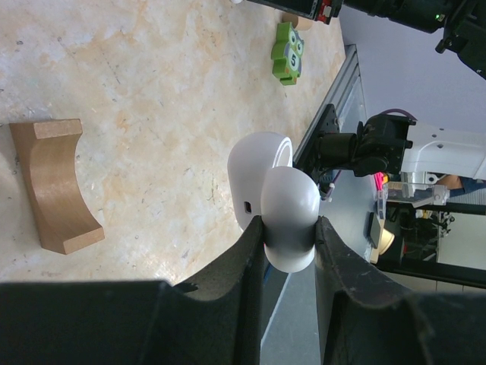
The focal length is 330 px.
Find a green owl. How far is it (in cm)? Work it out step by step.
Position in the image: (289, 52)
Opposite edges: (283, 84), (290, 23)
Size in pixels = √((290 - 283)² + (84 - 23)²) = 61 px
Real size ≈ 7.7 cm
Distance = focal length × real size / size in pixels = 330 × 7.7 / 61 = 41.7 cm
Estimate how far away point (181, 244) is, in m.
0.301
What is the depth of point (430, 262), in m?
4.085
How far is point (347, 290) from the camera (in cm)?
7.0
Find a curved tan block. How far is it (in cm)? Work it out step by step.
Position in the image: (53, 182)
Opposite edges: (44, 121), (72, 252)
Size in pixels = √((72 - 44)² + (252 - 121)²) = 134 px
Real size ≈ 7.5 cm
Distance = focal length × real size / size in pixels = 330 × 7.5 / 134 = 18.5 cm
